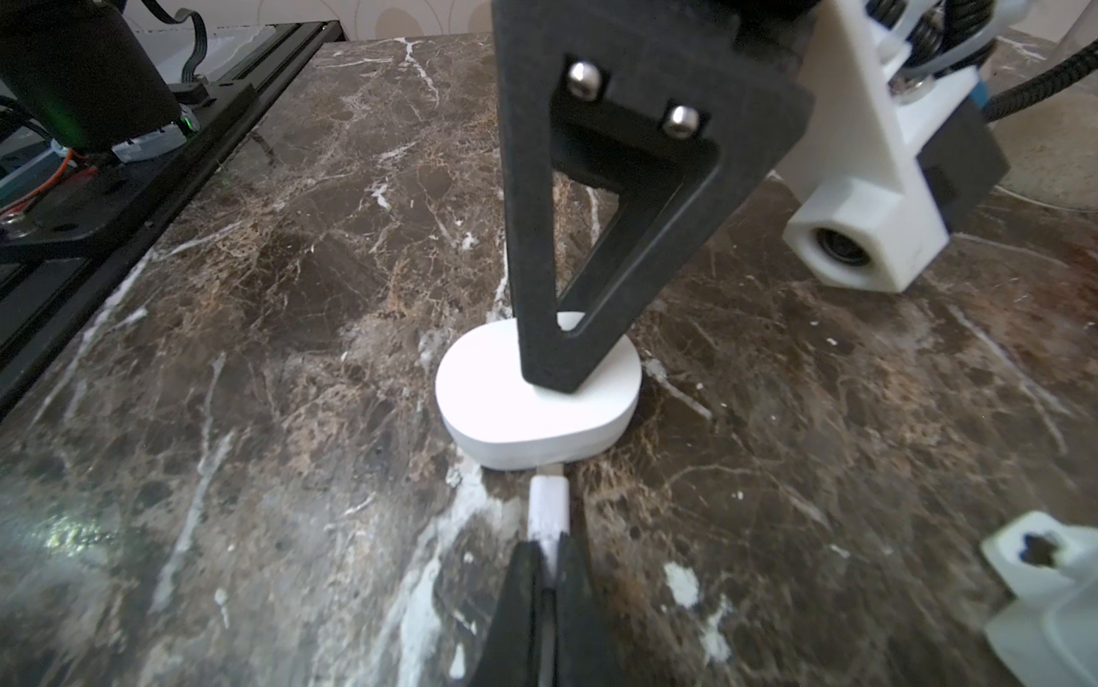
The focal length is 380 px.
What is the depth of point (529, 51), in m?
0.070
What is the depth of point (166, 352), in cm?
15.0
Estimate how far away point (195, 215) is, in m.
0.209
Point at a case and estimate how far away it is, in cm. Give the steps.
Position in the image: (493, 405)
Endpoints: (435, 384), (633, 413)
Size in pixels = √((633 - 435)² + (413 - 384)²) = 200 px
Physical size ≈ 5.6 cm
Depth = focal length × physical size / size in pixels = 380 × 5.6 / 200 = 10.6 cm
